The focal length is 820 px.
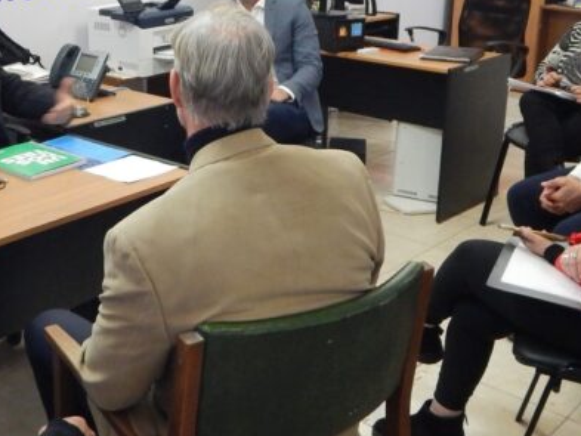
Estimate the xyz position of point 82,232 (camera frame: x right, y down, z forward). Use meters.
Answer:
(-0.60, 0.04, 2.31)

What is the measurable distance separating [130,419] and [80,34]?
10.3ft

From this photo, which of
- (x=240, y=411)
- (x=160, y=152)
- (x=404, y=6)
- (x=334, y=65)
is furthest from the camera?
(x=404, y=6)

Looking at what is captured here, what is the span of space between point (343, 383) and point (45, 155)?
142cm

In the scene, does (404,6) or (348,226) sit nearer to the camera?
(348,226)

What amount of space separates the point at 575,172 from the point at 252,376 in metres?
2.28

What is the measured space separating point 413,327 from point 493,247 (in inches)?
35.2

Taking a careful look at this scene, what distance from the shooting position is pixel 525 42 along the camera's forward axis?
7026 mm

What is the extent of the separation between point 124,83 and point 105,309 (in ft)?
9.59

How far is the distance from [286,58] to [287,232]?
9.30 ft

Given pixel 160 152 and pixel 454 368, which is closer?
pixel 454 368

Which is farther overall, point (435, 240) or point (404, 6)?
point (404, 6)

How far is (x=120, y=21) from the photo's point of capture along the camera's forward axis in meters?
4.01

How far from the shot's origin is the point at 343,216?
4.75ft

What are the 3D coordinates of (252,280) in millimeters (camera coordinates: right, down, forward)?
(-64, 99, 1341)

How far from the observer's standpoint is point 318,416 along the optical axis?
54.2 inches

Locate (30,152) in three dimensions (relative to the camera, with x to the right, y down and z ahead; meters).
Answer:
(-0.80, -0.20, 2.46)

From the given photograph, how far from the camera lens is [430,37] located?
297 inches

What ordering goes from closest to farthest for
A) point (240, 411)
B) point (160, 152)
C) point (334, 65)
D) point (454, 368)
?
1. point (240, 411)
2. point (454, 368)
3. point (160, 152)
4. point (334, 65)

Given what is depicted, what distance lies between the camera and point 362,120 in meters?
6.02

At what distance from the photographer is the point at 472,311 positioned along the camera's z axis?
2.28m

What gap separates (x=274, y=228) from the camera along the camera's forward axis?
137 cm

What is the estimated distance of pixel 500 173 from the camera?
4551 millimetres
